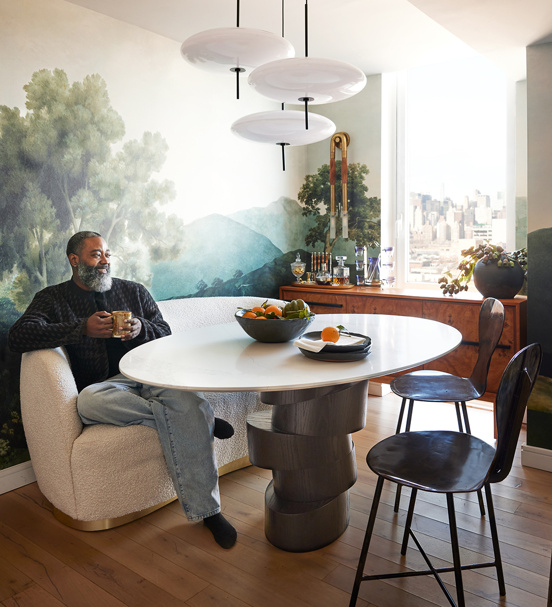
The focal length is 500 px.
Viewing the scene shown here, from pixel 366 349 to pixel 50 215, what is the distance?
190 cm

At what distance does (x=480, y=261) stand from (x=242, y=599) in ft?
7.71

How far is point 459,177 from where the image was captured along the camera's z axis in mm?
3910

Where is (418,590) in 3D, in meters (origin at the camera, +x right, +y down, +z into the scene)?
(0.48, 0.97, 1.68)

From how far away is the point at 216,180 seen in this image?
3664mm

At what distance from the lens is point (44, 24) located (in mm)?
2611

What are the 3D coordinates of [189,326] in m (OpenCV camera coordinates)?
(-0.54, 0.14, 3.11)

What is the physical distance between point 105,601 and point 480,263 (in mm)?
2635

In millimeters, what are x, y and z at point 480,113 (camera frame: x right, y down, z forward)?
(1548, -1434, 3768)

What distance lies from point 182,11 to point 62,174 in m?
1.16

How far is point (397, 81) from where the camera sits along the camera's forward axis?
4078mm

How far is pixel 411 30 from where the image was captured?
3137 millimetres

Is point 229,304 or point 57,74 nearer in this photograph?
point 57,74

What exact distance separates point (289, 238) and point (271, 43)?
265 cm

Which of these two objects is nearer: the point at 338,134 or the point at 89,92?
the point at 89,92

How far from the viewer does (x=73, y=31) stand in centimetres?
274

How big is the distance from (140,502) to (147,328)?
0.78 meters

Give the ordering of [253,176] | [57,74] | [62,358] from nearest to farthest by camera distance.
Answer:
[62,358] → [57,74] → [253,176]

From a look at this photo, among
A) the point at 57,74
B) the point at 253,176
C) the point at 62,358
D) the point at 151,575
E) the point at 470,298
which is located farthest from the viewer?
the point at 253,176

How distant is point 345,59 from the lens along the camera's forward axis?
12.0ft

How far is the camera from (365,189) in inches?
163

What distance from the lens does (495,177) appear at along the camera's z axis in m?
3.73

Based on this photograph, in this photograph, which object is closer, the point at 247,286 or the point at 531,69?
the point at 531,69
